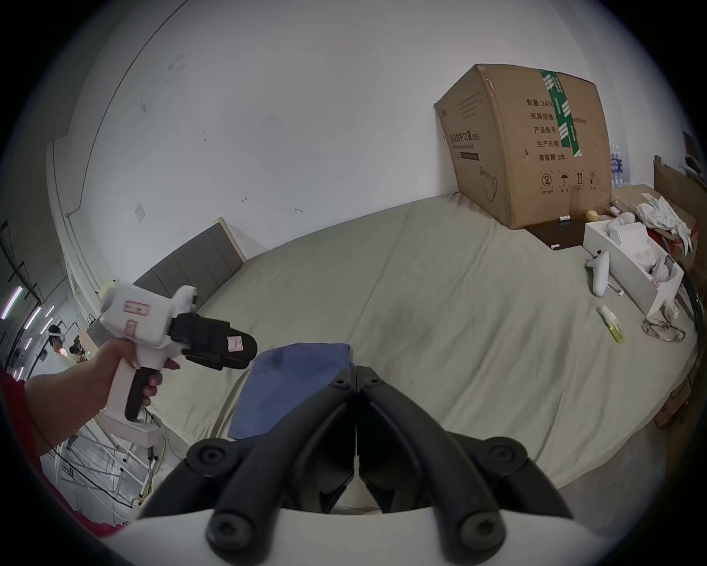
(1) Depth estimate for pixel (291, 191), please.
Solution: From the lens, pixel (291, 191) is about 114.4 cm away.
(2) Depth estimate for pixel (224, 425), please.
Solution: From the lens, pixel (224, 425) is about 30.2 cm away.
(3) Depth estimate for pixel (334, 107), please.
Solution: From the lens, pixel (334, 107) is about 83.9 cm away.
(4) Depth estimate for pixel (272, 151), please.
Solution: From the lens, pixel (272, 151) is about 100.7 cm away.
